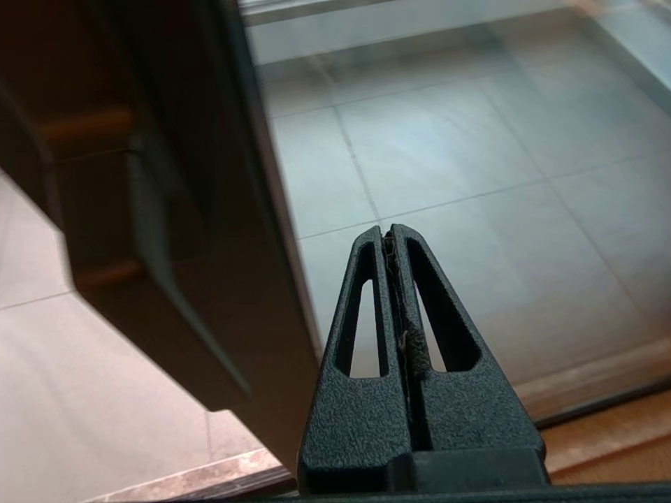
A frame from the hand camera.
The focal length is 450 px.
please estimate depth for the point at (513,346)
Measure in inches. That's 48.1in.
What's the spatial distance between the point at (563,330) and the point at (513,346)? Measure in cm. About 15.3cm apart.
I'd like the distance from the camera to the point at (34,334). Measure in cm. Roughly 131.0cm from the viewpoint.
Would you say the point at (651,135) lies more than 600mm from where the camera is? Yes.
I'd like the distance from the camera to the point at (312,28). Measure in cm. Somewhere near 155.4cm.
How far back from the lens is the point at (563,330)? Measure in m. Estimated at 1.234m.
